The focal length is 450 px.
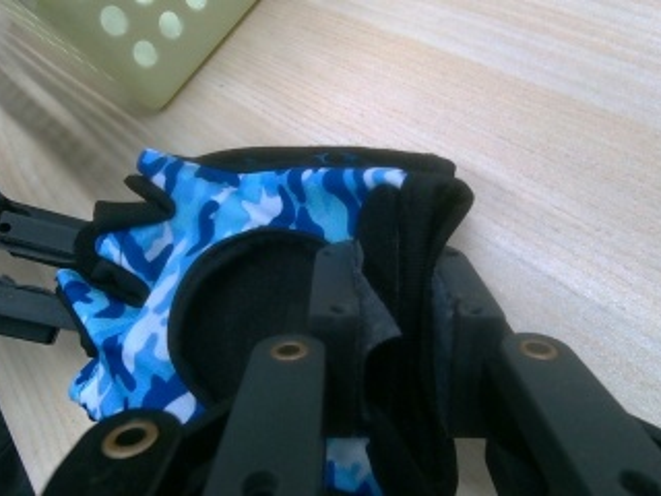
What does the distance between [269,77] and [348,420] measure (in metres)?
0.143

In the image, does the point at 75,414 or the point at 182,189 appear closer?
the point at 182,189

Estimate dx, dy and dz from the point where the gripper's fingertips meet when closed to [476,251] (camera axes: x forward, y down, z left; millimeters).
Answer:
(6, -6, -26)

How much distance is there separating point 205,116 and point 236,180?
0.262 ft

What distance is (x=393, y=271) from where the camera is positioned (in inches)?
3.44

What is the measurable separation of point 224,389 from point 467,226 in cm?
7.5

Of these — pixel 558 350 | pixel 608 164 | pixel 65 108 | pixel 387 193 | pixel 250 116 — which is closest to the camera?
pixel 558 350

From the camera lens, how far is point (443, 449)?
7.7cm

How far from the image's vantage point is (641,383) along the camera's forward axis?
3.66 inches

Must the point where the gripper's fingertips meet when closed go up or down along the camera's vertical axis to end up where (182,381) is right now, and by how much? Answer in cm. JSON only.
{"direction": "down", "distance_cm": 2.0}

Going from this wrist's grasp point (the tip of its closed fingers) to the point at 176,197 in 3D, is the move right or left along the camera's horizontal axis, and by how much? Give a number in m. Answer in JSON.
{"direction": "left", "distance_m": 0.053}

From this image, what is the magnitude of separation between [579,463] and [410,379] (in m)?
0.038

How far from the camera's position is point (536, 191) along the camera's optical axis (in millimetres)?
118

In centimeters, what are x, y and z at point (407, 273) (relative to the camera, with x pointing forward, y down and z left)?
(8.6, 0.5, -1.5)

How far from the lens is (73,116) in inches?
8.62

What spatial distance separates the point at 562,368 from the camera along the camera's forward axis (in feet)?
0.203

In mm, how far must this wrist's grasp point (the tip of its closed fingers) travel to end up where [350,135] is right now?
58

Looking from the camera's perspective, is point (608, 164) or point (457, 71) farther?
point (457, 71)

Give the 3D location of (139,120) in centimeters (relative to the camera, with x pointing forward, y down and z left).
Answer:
(19.7, -5.5, 8.3)

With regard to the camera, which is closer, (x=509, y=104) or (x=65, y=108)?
(x=509, y=104)

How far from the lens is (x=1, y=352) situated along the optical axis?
0.174m

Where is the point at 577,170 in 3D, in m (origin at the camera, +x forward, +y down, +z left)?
(0.115, -0.020, -0.065)

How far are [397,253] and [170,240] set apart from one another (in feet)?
0.212

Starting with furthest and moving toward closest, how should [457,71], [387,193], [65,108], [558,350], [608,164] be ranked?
[65,108] > [457,71] > [608,164] > [387,193] > [558,350]

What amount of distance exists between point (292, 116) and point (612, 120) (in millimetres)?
101

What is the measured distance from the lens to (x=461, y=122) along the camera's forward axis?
135mm

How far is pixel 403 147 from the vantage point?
139 millimetres
